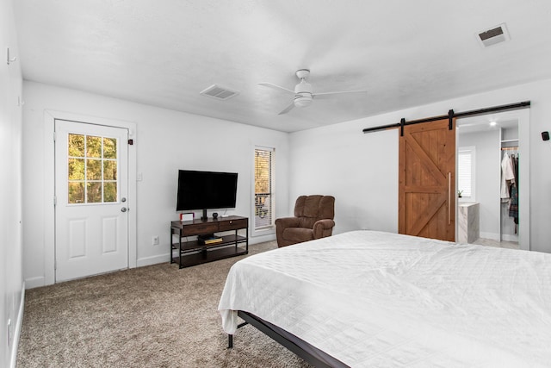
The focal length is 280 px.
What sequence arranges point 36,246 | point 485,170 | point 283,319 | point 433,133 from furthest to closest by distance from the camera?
point 485,170
point 433,133
point 36,246
point 283,319

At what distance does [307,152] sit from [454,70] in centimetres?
342

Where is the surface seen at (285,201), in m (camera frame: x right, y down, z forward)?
(0.23, 0.40, 6.52)

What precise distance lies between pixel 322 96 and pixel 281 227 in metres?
2.70

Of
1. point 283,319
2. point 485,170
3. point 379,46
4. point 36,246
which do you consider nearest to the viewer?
point 283,319

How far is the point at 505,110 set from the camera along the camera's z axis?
140 inches

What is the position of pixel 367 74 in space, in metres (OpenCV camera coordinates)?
(1.04, -1.24, 3.13)

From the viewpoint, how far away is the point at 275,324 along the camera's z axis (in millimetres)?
1710

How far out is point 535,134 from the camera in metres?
3.40

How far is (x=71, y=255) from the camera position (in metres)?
3.67

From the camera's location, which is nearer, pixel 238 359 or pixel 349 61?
pixel 238 359

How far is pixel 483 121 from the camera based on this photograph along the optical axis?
378 centimetres

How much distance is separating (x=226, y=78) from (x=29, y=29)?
1.75m

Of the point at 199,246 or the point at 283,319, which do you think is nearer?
the point at 283,319

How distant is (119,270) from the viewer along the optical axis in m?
4.06

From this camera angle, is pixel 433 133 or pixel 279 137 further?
pixel 279 137

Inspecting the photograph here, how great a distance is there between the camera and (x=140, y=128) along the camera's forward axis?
4.29m

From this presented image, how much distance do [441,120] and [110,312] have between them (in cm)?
486

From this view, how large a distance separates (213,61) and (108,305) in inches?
108

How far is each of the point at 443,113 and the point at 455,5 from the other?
2539mm

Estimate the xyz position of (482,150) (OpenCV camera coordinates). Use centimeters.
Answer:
(452, -73, 605)

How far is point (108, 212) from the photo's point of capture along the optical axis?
398 cm

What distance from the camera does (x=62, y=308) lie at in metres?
2.83
